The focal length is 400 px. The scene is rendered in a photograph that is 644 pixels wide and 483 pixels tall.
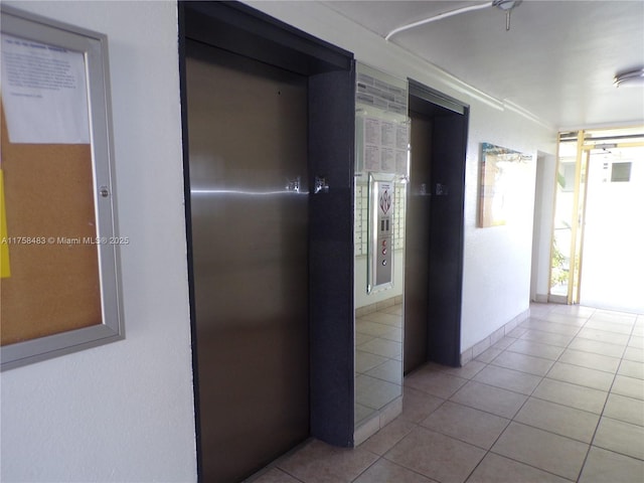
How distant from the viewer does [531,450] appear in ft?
7.54

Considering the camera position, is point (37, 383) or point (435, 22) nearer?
point (37, 383)

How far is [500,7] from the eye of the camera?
1853mm

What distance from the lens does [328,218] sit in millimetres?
2201

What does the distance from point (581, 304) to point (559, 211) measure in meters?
1.36

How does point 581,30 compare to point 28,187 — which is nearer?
point 28,187

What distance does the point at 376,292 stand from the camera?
237cm

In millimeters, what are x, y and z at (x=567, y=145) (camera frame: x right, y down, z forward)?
(3755, -1473, 6164)

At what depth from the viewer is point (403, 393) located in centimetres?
283

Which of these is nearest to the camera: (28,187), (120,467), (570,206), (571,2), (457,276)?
(28,187)

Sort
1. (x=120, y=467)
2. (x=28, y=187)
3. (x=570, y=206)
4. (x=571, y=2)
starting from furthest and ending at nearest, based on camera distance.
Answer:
(x=570, y=206) > (x=571, y=2) > (x=120, y=467) > (x=28, y=187)

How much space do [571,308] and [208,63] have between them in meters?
5.56

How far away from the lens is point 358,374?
2283 millimetres

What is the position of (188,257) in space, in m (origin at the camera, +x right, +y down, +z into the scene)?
(-0.47, 0.06, 1.43)

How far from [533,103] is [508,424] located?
301cm

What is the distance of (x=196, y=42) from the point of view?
5.49ft

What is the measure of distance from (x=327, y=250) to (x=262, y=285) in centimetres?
41

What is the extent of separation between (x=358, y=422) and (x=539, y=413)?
51.9 inches

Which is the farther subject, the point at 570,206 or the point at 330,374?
the point at 570,206

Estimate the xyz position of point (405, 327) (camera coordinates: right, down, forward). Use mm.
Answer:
(665, 689, 3223)

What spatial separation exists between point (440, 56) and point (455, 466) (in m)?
2.45

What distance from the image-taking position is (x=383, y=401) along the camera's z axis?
2539 millimetres

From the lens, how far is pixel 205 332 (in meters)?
1.82
